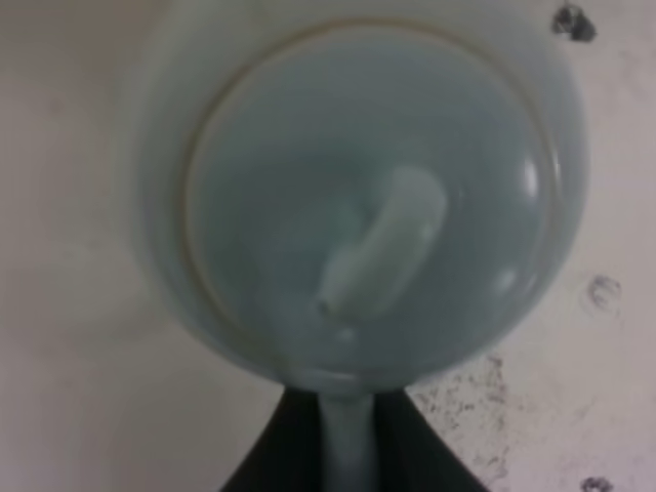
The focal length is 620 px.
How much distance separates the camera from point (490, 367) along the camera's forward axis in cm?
18.2

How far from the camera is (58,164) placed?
14.7 centimetres

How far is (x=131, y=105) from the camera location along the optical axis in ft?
0.473

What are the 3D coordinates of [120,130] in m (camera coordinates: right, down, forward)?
(-0.048, -0.026, 0.146)

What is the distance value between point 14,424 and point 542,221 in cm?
15.3

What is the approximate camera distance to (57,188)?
5.88 inches

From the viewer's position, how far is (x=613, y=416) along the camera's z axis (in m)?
0.193

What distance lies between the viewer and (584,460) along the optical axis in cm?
19.8

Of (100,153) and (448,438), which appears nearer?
(100,153)

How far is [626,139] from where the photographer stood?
16.1cm

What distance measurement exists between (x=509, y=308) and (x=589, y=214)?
3.3 centimetres

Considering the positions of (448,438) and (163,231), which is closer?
(163,231)

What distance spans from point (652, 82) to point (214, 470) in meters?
0.158

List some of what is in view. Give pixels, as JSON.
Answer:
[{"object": "teapot", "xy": [309, 185]}]

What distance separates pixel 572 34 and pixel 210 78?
86 millimetres

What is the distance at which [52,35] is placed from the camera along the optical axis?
137mm

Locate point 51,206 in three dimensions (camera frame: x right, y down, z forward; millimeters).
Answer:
(-66, -9, 151)
